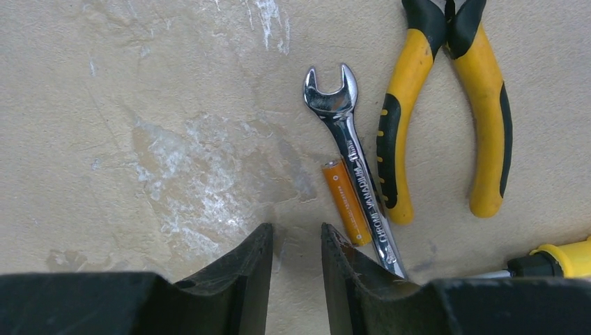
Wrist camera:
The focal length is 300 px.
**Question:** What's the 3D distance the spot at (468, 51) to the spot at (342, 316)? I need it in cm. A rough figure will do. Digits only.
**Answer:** 11

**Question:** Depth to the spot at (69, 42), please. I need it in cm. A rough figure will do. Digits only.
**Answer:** 13

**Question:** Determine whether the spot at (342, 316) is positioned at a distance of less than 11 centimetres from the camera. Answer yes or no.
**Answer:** yes

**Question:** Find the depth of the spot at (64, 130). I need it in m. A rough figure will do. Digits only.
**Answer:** 0.14

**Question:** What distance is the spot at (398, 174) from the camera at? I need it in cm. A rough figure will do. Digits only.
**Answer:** 13

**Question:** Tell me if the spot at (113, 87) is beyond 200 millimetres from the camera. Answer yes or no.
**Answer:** no

